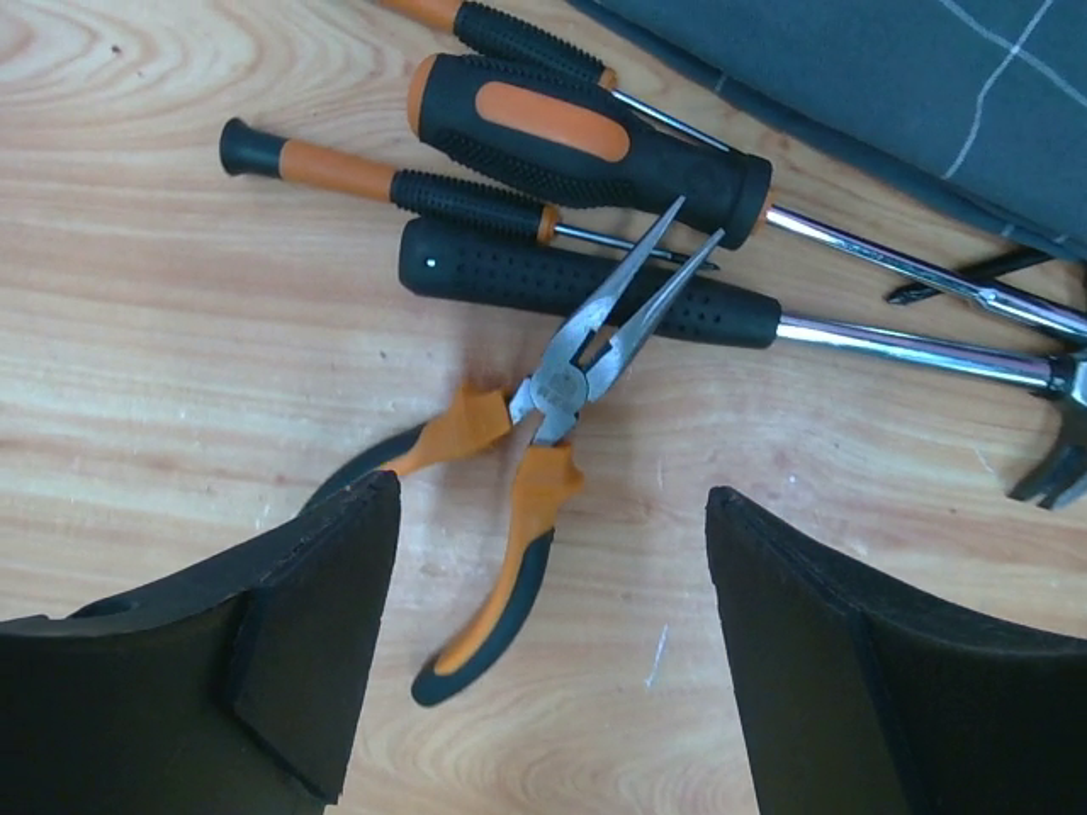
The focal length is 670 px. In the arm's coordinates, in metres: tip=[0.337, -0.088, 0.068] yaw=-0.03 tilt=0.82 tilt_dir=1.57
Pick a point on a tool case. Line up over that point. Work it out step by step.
Tool case: pixel (953, 101)
Going straight down, the gripper lands at: (556, 475)
Offset right in the picture: about 0.095 m
Offset up in the picture: about 0.097 m
Picture right, in the arm's axes = (cos(yaw), sin(yaw)) = (cos(-0.03), sin(-0.03)) = (1.000, -0.030)
Picture up, in the arm's axes = (-sin(yaw), cos(yaw)) = (0.030, 1.000)
Move = offset right * picture right + offset up * picture up = 0.095 * (1.000, -0.030) + 0.097 * (0.030, 1.000) = (0.098, 0.094) m
New position = tip + move = (0.337, -0.088) + (0.098, 0.094) = (0.435, 0.006) m
Distance to move = sqrt(0.098^2 + 0.094^2) = 0.136 m
Lined up before the move (within 0.02 m)? 0.136 >= 0.02, so no
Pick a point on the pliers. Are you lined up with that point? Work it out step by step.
Pliers: pixel (564, 382)
Going straight down, the gripper lands at: (556, 475)
Offset right in the picture: about 0.002 m
Offset up in the picture: about 0.025 m
Picture right, in the arm's axes = (cos(yaw), sin(yaw)) = (cos(-0.03), sin(-0.03)) = (1.000, -0.030)
Picture up, in the arm's axes = (-sin(yaw), cos(yaw)) = (0.030, 1.000)
Move = offset right * picture right + offset up * picture up = 0.002 * (1.000, -0.030) + 0.025 * (0.030, 1.000) = (0.003, 0.025) m
New position = tip + move = (0.337, -0.088) + (0.003, 0.025) = (0.340, -0.063) m
Distance to move = sqrt(0.003^2 + 0.025^2) = 0.025 m
Lined up (within 0.02 m)? 0.025 >= 0.02, so no
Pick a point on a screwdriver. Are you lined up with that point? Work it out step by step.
Screwdriver: pixel (250, 151)
Going straight down, the gripper lands at: (556, 475)
Offset right in the picture: about -0.087 m
Offset up in the picture: about 0.086 m
Picture right, in the arm's axes = (cos(yaw), sin(yaw)) = (cos(-0.03), sin(-0.03)) = (1.000, -0.030)
Picture up, in the arm's axes = (-sin(yaw), cos(yaw)) = (0.030, 1.000)
Move = offset right * picture right + offset up * picture up = -0.087 * (1.000, -0.030) + 0.086 * (0.030, 1.000) = (-0.084, 0.089) m
New position = tip + move = (0.337, -0.088) + (-0.084, 0.089) = (0.253, 0.001) m
Distance to move = sqrt((-0.084)^2 + 0.089^2) = 0.122 m
Lined up (within 0.02 m)? 0.122 >= 0.02, so no
